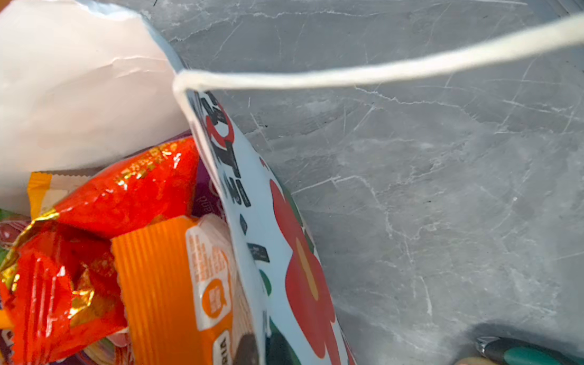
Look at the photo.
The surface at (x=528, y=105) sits 31.7 cm from the camera.
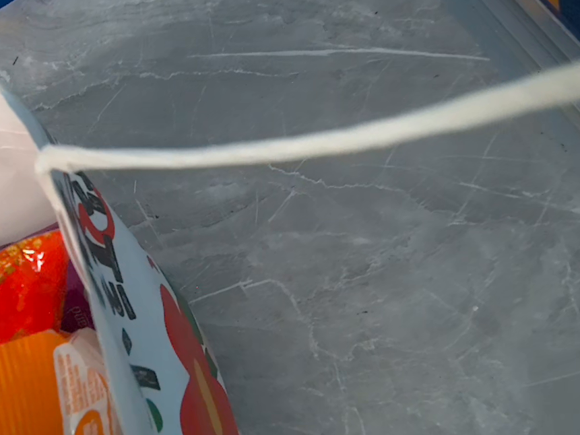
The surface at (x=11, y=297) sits 11.9 cm from the camera.
